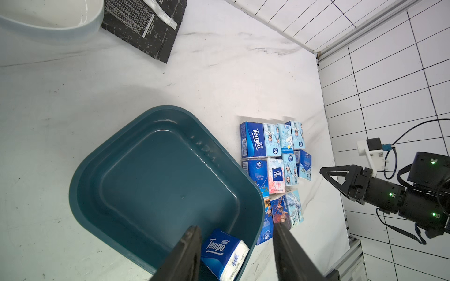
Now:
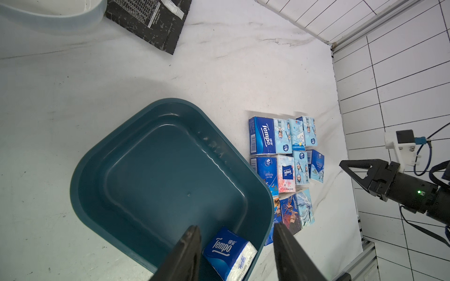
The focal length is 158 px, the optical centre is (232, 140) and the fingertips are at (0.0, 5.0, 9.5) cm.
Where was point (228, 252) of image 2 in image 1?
[222, 251]
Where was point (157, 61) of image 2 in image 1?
[151, 69]
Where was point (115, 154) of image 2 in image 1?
[110, 160]
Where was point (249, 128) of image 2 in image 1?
[241, 133]
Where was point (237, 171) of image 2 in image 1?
[229, 174]
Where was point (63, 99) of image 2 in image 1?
[58, 106]
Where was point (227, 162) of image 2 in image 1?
[220, 166]
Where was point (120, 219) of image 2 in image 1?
[115, 223]
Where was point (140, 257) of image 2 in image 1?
[138, 258]
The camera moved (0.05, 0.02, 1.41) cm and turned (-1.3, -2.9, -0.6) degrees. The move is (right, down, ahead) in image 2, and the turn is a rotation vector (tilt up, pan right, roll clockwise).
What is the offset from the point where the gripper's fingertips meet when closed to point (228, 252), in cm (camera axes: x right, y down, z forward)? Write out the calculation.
Match in image 1: (222, 251)
Lens distortion: small
Corrected for the turn = (222, 251) rotated by (1.3, 2.9, 0.6) degrees = (229, 245)
Shift in y = 245 - 252 = -7 px, too small to triangulate
Depth by eye ~ 21.5 cm
Right of the camera ~ -0.6 cm
Down from the camera ~ 14.3 cm
Offset = (right, down, depth) - fingertips = (-0.6, 14.3, 21.5) - (0.0, 5.0, 9.5) = (-0.6, 9.3, 12.0) cm
Would the fingertips close on that exact spot? no
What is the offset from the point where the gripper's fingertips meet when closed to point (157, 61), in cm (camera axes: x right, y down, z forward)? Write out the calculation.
Match in image 1: (151, 69)
Lens distortion: small
Corrected for the turn = (151, 69) rotated by (1.3, 2.9, 0.6) degrees = (161, 66)
Shift in y = 66 - 61 = 5 px, too small to triangulate
Depth by eye ~ 25.8 cm
Right of the camera ~ -12.3 cm
Down from the camera ~ -12.1 cm
Offset = (right, down, depth) - fingertips = (-12.3, -12.1, 25.8) - (0.0, 5.0, 9.5) = (-12.3, -17.1, 16.3) cm
Would the fingertips close on that exact spot? no
